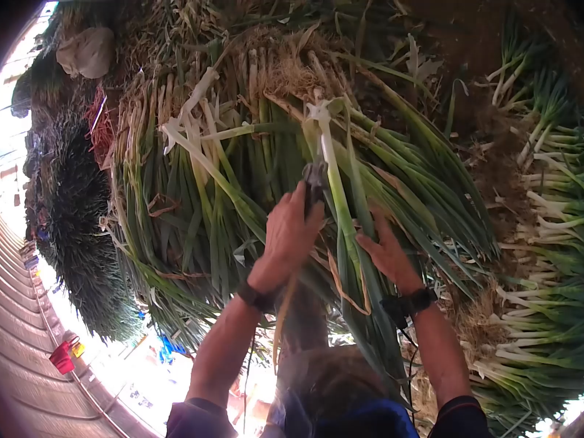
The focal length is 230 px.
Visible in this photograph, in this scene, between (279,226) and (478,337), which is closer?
(279,226)

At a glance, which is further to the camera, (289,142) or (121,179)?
(121,179)

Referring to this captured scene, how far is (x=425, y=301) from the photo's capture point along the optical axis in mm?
326

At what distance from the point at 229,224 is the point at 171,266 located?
294 millimetres

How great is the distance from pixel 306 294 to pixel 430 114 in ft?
3.029

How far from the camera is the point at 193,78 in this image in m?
0.601

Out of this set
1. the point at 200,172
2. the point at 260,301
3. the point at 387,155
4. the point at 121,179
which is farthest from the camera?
the point at 121,179

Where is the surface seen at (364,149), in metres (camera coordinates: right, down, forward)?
(0.189, -0.185, 0.555)

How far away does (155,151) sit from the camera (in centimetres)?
62.5

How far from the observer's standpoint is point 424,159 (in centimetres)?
57.7

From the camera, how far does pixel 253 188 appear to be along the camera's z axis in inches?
25.33

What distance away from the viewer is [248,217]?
62.0 centimetres

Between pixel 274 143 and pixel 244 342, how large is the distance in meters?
0.487

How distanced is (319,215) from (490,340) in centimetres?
88.1

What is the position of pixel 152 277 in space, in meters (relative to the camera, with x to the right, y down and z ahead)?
(-0.527, 0.217, 0.707)

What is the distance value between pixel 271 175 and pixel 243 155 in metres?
0.122

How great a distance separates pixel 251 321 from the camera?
1.024 ft

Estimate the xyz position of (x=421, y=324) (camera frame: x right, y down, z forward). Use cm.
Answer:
(22.9, 18.8, 31.9)

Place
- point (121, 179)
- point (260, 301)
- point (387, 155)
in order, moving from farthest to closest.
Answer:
point (121, 179)
point (387, 155)
point (260, 301)

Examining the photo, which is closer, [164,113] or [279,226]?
[279,226]

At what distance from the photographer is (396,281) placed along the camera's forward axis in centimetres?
35.6

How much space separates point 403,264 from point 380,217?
97 mm

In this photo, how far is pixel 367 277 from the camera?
40.9 cm
